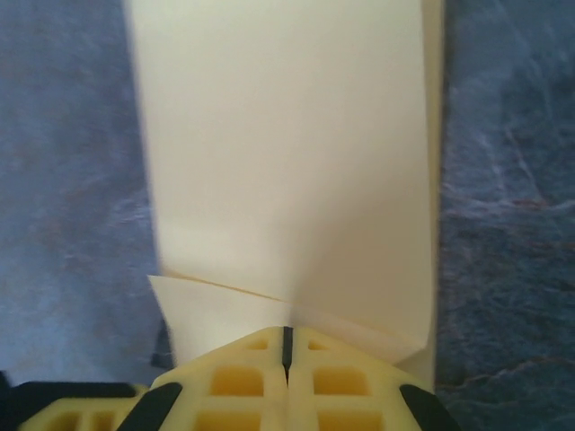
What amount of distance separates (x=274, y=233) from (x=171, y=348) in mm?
80

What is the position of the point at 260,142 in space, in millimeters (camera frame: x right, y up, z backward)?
(-8, 18, -89)

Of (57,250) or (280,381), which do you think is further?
(57,250)

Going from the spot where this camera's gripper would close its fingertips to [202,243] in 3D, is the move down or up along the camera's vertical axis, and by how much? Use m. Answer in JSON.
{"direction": "up", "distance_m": 0.025}

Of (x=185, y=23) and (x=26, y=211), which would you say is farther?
(x=26, y=211)

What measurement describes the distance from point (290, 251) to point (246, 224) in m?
0.02

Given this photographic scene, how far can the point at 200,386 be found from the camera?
0.208ft

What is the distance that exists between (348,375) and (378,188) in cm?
3.9

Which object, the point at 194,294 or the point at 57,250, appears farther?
the point at 57,250

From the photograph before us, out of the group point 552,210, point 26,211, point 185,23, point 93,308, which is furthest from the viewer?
point 26,211

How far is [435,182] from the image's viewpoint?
0.07 meters

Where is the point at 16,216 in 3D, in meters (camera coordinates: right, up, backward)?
(-0.176, -0.003, -0.223)

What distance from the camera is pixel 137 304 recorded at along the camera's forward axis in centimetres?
14.7

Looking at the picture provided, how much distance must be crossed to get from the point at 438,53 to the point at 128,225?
4.87 inches

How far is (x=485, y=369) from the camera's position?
0.07 meters

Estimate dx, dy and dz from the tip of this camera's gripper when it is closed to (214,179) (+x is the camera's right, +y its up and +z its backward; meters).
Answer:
(-0.023, 0.045, -0.009)

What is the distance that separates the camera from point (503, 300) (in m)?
0.06

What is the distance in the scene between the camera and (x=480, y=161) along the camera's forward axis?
62 millimetres

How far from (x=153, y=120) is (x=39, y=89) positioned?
0.304 ft

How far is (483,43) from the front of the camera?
0.190 ft

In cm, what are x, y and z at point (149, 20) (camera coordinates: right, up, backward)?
(-4.4, 5.9, -10.7)

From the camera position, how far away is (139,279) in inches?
5.62

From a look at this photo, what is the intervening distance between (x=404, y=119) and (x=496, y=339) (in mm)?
45

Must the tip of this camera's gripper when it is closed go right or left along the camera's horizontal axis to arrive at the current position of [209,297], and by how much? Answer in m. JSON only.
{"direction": "left", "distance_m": 0.027}

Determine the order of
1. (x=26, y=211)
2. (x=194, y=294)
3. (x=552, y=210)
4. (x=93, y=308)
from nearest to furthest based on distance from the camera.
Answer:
1. (x=552, y=210)
2. (x=194, y=294)
3. (x=93, y=308)
4. (x=26, y=211)

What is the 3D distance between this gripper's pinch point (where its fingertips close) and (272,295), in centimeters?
1.4

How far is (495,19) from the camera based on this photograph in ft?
0.18
